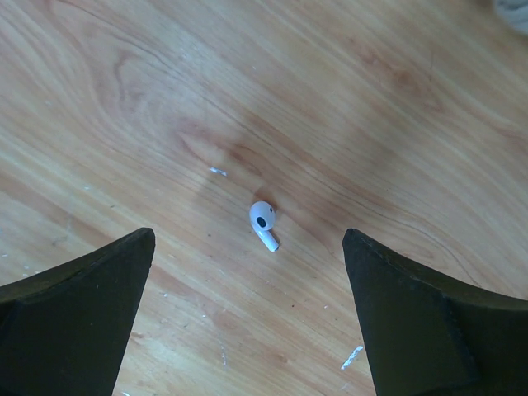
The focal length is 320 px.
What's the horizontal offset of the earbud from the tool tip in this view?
0.006 m to the right.
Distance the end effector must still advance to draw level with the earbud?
0.020 m.
